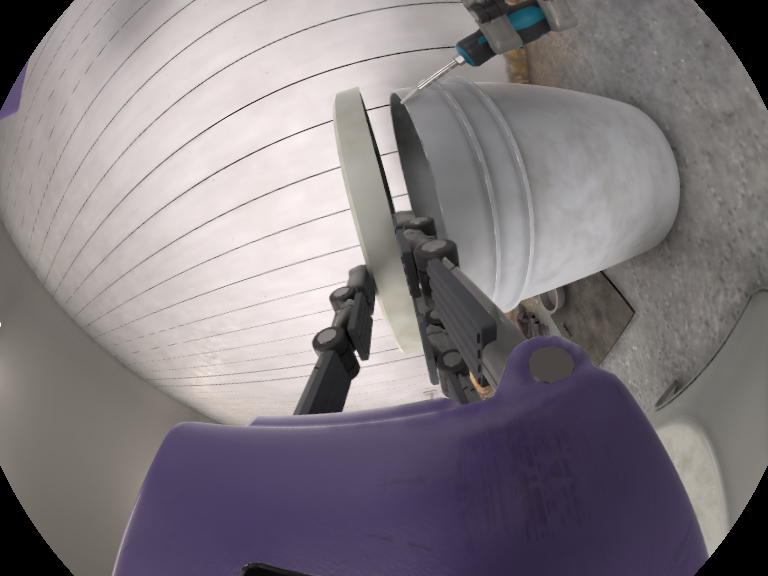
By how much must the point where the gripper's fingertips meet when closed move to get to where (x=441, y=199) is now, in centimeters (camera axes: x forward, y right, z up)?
(1.4, 3.5, 5.9)

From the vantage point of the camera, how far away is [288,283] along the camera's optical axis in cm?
74.8

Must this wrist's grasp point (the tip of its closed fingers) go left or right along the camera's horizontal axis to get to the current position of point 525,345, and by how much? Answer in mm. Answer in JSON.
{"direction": "right", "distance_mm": 20}

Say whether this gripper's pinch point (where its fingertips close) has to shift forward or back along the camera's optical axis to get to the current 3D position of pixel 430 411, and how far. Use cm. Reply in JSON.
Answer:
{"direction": "back", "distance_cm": 11.0}

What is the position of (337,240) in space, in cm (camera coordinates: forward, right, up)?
(65.8, -12.3, 12.5)

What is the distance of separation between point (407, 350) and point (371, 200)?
13.3cm

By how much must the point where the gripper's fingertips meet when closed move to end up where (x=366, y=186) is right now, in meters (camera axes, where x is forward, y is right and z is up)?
(-0.011, -0.013, 0.057)

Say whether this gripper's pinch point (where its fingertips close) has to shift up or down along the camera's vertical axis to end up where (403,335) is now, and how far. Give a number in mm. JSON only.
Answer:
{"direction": "down", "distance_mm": 36}

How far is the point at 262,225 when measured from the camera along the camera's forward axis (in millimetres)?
597

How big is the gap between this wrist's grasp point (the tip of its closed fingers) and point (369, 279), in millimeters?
15

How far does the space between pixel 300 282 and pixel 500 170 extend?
687 millimetres

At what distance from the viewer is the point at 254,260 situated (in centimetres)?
67.2

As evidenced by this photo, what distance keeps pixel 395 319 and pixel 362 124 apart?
131mm

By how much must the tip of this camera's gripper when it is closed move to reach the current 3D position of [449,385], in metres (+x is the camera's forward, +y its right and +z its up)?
(-0.048, 0.024, -0.041)

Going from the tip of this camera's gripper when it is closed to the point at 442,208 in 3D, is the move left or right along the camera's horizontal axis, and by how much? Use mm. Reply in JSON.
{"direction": "right", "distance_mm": 36}

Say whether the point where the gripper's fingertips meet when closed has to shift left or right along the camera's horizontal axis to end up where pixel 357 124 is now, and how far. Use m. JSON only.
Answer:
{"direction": "left", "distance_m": 0.020}

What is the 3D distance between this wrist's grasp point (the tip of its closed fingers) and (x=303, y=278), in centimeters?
64.2

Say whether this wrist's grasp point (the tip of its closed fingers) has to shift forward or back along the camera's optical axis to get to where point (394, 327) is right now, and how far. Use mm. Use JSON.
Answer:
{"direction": "forward", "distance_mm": 31}

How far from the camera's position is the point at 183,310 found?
2.583 ft

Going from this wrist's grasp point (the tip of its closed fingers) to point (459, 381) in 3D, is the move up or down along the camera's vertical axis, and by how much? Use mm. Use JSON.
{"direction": "down", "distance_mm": 40}
